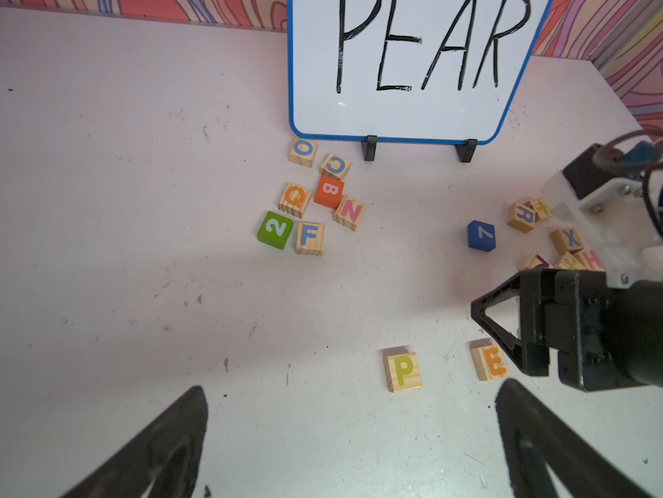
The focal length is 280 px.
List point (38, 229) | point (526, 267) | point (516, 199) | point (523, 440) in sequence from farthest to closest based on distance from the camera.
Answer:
point (516, 199) > point (526, 267) > point (38, 229) > point (523, 440)

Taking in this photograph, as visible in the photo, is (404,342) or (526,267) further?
(526,267)

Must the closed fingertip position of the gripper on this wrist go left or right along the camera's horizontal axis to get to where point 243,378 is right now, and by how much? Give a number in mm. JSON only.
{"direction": "left", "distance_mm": 82}

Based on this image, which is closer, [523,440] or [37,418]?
[523,440]

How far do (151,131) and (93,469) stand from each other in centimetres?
31.6

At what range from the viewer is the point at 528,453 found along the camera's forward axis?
7.8 cm

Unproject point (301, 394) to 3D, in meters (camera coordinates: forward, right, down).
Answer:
(0.257, -0.027, 0.123)

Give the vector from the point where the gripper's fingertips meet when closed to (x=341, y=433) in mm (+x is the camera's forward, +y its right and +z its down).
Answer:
(153, 6, 104)

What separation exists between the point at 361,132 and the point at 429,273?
0.190 meters

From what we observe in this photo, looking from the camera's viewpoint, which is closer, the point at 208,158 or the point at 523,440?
the point at 523,440

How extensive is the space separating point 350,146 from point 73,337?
13.77 inches

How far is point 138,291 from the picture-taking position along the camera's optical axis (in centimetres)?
27.0

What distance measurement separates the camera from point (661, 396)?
30.8 cm

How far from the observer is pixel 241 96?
0.391 m

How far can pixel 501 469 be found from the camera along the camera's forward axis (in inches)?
10.08

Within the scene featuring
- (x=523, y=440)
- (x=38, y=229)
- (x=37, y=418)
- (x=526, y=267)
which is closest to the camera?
(x=523, y=440)

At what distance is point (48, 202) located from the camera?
11.46 inches

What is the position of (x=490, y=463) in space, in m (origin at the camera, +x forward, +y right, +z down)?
(0.257, 0.149, 0.187)

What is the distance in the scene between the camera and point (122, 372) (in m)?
0.244

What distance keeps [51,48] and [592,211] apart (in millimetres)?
615

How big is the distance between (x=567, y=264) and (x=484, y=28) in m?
0.288

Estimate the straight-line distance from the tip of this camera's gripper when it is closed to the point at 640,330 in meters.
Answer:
0.177

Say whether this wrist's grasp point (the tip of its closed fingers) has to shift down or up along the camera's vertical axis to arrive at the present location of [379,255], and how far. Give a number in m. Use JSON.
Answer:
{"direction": "up", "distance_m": 0.042}

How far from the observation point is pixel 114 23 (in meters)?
0.408

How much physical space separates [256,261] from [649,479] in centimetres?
45.0

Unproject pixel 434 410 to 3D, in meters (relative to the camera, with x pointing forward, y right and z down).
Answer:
(0.268, 0.100, 0.145)

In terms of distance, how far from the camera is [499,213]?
381 mm
